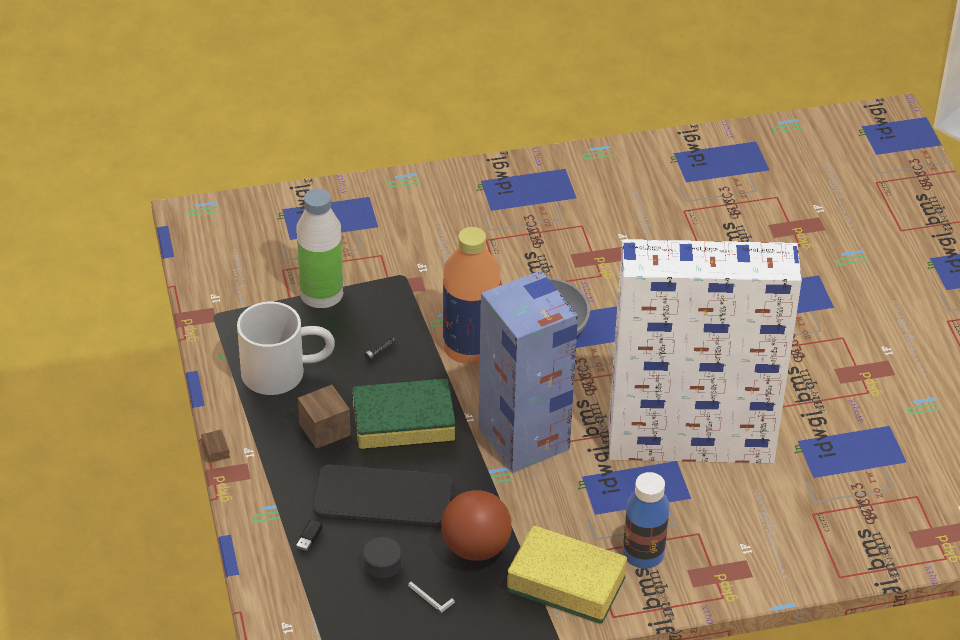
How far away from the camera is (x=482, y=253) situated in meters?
2.690

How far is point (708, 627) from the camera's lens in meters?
2.526

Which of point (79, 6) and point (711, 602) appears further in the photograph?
point (79, 6)

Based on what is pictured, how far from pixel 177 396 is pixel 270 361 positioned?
104.4cm

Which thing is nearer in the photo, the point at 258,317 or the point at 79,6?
the point at 258,317

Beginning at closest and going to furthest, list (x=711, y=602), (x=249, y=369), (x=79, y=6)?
(x=711, y=602), (x=249, y=369), (x=79, y=6)

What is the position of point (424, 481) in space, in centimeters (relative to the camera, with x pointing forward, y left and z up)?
(264.2, 6.0, -17.5)

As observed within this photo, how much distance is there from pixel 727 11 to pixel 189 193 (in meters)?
1.057

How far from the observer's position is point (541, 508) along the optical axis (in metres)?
2.629

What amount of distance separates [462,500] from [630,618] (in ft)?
0.697

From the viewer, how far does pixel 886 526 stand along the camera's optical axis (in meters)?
2.618

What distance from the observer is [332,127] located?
416.7 cm

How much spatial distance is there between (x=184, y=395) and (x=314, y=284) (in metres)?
0.957

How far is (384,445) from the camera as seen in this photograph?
268.5cm

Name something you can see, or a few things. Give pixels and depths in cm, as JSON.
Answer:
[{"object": "hex key", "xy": [430, 599], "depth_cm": 253.2}, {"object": "cube", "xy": [324, 416], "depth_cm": 266.1}]

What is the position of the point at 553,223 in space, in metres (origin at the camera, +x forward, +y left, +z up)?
(2.948, -0.089, 0.117)

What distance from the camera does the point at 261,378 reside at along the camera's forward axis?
2.724 m

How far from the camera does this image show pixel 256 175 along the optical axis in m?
4.078
